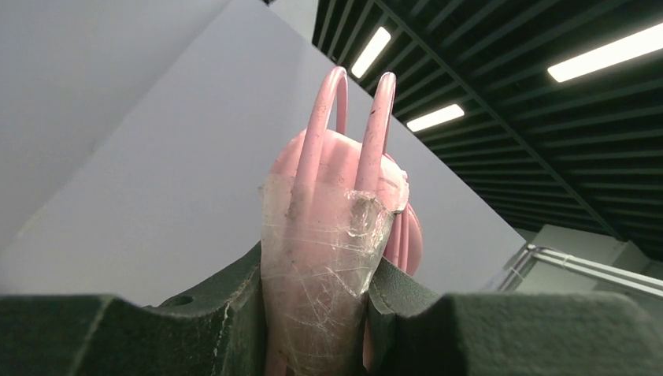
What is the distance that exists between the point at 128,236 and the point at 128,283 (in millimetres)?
118

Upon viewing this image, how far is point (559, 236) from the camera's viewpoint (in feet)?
10.176

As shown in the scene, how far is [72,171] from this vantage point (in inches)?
31.34

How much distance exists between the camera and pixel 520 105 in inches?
91.77

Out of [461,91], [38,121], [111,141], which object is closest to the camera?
[38,121]

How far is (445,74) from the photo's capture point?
2.560 metres

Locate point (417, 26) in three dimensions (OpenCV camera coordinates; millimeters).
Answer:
(597, -1115, 2349)

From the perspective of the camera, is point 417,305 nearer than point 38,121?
Yes

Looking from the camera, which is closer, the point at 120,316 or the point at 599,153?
the point at 120,316

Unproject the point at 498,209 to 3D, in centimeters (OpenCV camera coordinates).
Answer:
(191.0, 24.4, 386.8)

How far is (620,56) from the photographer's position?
1.530m

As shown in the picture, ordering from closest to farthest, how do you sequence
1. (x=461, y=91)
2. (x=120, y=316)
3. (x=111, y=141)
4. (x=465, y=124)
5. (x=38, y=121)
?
(x=120, y=316), (x=38, y=121), (x=111, y=141), (x=461, y=91), (x=465, y=124)

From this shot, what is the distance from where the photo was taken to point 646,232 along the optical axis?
240.7cm

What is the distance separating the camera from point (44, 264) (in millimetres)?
819

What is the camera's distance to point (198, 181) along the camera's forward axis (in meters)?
0.841

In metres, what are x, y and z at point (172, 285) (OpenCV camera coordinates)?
(-0.398, 0.245, 0.850)

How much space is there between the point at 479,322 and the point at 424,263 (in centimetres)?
90.6

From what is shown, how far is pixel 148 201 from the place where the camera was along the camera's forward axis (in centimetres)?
83.4

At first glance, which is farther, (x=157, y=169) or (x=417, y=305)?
(x=157, y=169)

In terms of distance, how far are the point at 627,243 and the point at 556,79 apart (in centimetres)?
164.0

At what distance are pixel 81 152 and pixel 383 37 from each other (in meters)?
2.440

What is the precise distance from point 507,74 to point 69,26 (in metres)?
2.334

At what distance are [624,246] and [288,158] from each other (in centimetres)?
341.9
